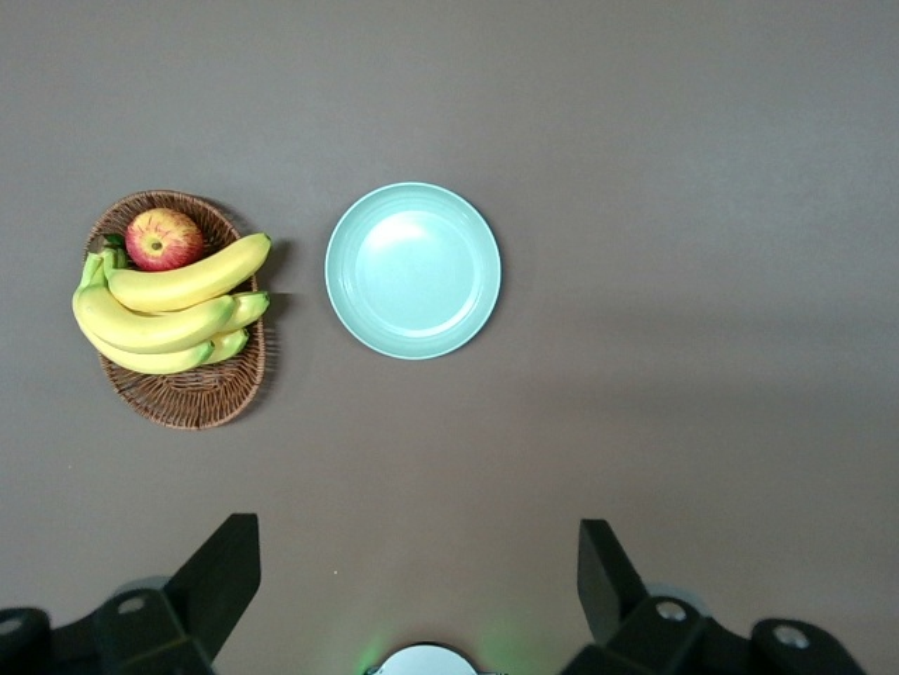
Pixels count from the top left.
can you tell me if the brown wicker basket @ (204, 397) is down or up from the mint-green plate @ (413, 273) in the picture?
down

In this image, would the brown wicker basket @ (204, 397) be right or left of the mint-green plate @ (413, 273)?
left

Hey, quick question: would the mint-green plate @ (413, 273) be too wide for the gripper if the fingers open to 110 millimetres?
Yep.

